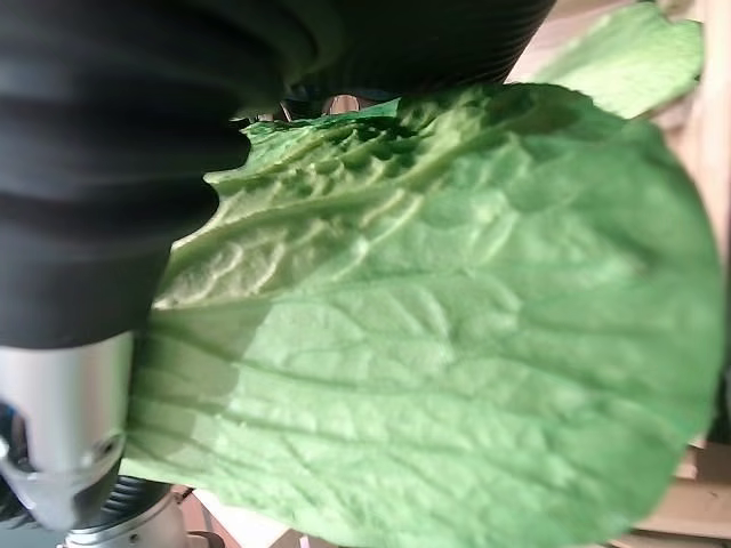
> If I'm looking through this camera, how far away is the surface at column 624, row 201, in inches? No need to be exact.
~2in.
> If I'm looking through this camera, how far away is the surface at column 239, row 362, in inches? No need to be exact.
~4in.
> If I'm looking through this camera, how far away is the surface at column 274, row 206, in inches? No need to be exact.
~3in.
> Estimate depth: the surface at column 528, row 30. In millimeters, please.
~65mm.
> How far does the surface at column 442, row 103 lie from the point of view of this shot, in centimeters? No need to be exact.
~7cm.
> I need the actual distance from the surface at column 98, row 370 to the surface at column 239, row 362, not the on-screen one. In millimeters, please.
~33mm.
